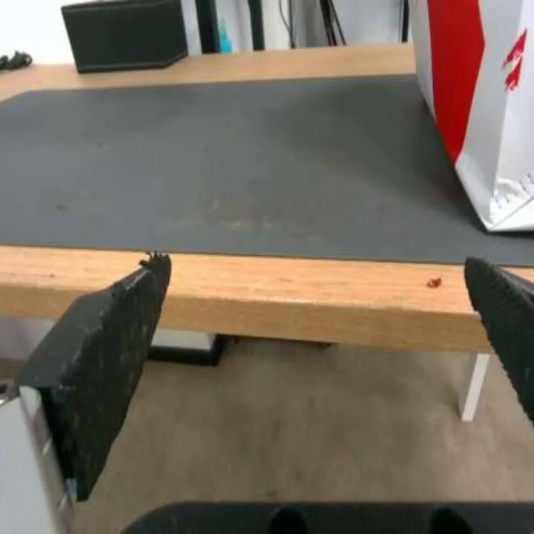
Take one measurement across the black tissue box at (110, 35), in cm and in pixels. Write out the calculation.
Physical size ≈ 22.8 cm
Endpoints: (69, 39), (185, 30)
Apparent size = √((185 - 69)² + (39 - 30)²) = 116 px
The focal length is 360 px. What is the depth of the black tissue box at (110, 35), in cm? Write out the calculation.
Depth = focal length · physical size / apparent size = 360 · 22.8 / 116 = 70.8 cm
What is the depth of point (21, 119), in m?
0.523
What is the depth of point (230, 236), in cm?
27.1
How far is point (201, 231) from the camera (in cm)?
27.7
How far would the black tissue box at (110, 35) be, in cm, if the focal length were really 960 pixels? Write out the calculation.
Depth = focal length · physical size / apparent size = 960 · 22.8 / 116 = 188.7 cm
